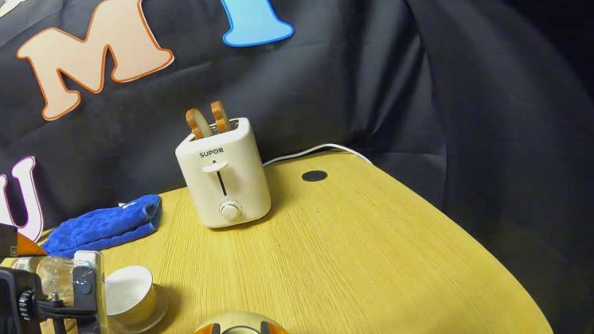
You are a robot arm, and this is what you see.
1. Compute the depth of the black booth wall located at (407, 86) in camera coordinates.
62.3 centimetres
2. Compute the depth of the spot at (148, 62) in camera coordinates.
49.8 centimetres
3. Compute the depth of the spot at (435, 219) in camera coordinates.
32.9 centimetres
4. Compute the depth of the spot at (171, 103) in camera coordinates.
55.8 centimetres
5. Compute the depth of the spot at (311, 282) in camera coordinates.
25.4 centimetres
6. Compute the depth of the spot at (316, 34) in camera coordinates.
55.1 centimetres
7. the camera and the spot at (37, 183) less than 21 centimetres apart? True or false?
False
